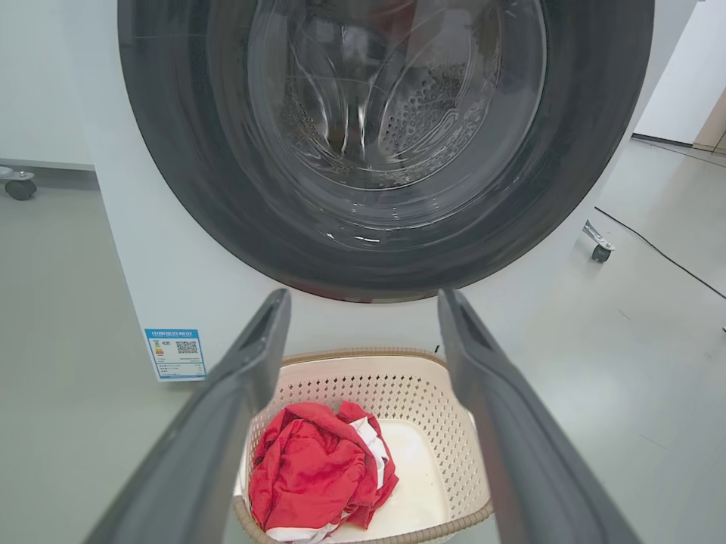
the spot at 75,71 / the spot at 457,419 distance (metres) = 0.573
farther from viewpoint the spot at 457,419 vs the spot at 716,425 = spot at 716,425
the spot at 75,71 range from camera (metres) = 0.313
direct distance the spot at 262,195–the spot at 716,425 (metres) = 0.958
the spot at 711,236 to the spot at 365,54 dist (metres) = 1.893
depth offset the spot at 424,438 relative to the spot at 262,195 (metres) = 0.162
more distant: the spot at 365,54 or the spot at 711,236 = spot at 711,236
